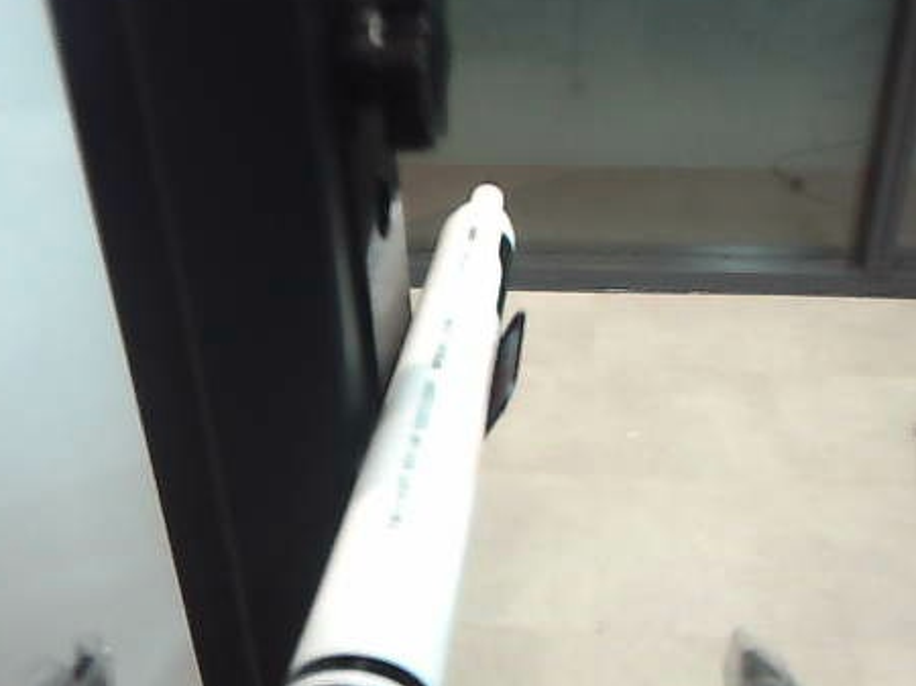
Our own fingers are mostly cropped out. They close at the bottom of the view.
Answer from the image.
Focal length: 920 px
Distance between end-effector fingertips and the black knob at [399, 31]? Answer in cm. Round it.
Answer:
About 7 centimetres.
